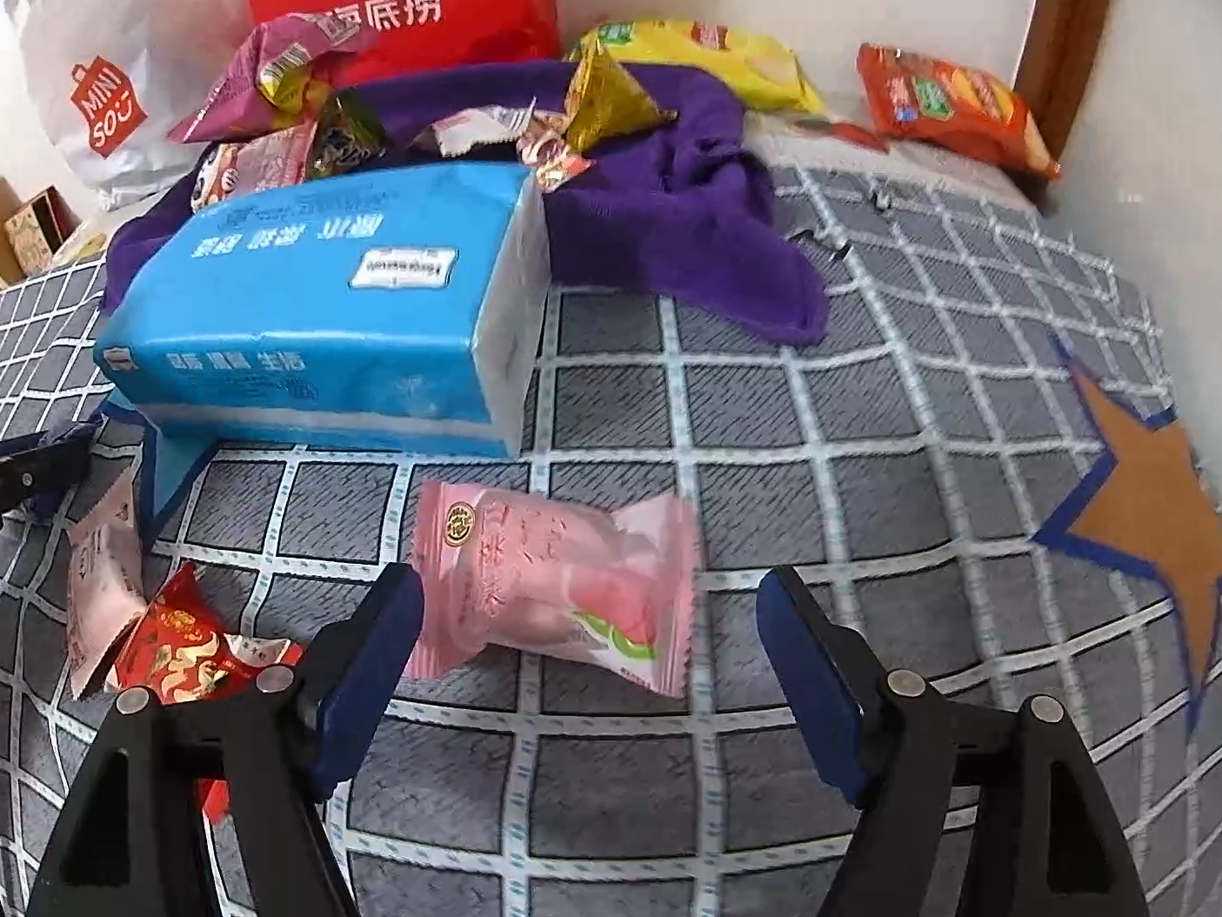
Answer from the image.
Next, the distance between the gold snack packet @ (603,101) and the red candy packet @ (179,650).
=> 0.296 meters
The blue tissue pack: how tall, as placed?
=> 0.059 meters
